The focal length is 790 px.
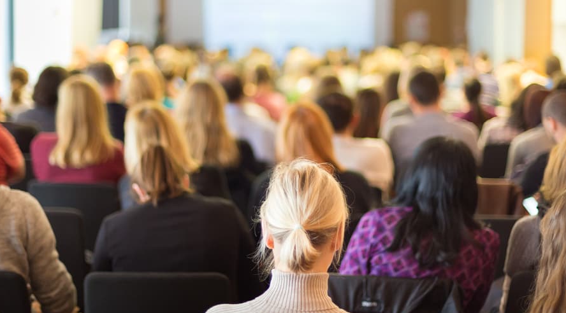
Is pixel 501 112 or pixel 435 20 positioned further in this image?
pixel 435 20

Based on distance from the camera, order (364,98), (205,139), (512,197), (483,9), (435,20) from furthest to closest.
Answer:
(435,20), (483,9), (364,98), (205,139), (512,197)

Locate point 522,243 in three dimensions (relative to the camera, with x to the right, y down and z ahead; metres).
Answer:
(0.89, 0.32, 2.90)

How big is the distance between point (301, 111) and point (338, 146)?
2.17 feet

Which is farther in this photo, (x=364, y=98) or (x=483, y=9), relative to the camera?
(x=483, y=9)

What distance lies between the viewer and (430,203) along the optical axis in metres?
2.74

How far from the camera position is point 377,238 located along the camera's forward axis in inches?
107

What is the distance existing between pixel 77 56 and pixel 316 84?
12.7 ft

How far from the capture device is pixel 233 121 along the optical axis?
6.52m

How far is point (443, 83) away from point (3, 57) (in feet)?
18.3

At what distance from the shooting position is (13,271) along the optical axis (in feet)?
8.43

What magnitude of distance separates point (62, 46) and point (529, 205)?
9943mm

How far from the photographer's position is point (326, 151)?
4.23 meters

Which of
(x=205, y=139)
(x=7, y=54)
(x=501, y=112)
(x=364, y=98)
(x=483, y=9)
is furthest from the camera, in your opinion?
(x=483, y=9)

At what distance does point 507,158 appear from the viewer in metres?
5.66

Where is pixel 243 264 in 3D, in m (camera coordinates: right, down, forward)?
(-0.16, 0.46, 3.30)

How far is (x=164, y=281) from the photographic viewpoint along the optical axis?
8.24ft

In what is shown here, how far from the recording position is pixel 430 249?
2.65m

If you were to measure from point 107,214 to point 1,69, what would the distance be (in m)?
6.60

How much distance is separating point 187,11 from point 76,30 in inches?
332

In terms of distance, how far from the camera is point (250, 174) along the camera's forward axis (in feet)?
16.9

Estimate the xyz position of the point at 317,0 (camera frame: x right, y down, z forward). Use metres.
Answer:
(0.94, -4.19, 21.28)

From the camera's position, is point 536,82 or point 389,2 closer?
point 536,82
